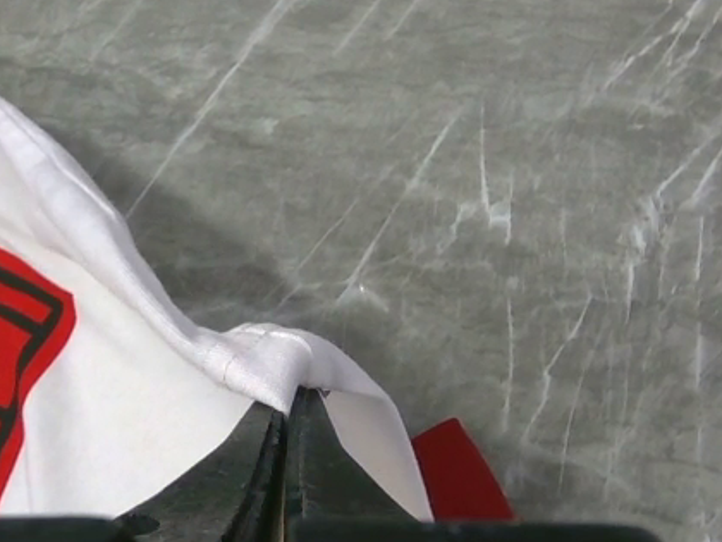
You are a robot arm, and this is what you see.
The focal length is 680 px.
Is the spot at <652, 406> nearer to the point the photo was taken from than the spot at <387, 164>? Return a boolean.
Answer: true
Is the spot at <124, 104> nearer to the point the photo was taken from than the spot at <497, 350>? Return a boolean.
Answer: false
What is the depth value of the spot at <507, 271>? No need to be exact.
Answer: 30 centimetres
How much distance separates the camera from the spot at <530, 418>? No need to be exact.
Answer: 28 centimetres
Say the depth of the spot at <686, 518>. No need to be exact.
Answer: 26 centimetres
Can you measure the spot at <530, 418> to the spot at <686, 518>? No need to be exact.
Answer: 7 centimetres
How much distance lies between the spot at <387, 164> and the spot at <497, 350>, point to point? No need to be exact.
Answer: 10 centimetres
